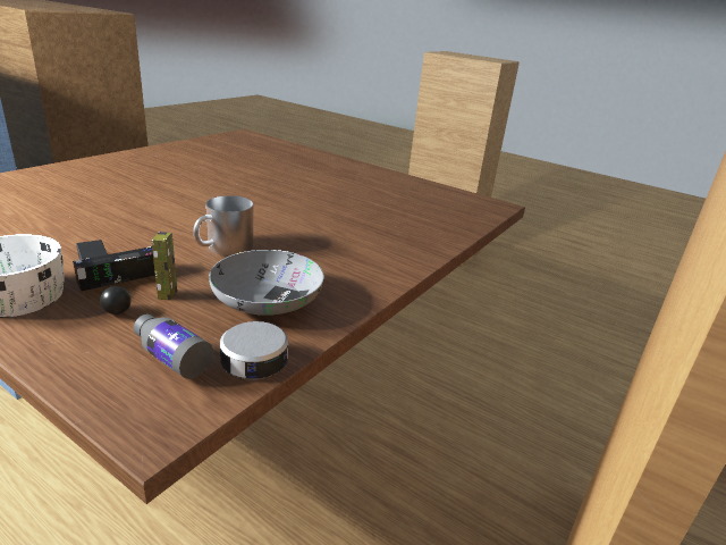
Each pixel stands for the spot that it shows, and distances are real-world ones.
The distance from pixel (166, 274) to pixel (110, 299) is 8.3 cm.
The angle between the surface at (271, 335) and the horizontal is 0°.
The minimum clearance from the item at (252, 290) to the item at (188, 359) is 7.7 cm.
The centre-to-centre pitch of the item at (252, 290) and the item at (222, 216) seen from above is 20.3 cm.
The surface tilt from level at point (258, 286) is 1°.
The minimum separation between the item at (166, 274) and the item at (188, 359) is 9.2 cm.
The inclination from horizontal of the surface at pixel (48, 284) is 84°.
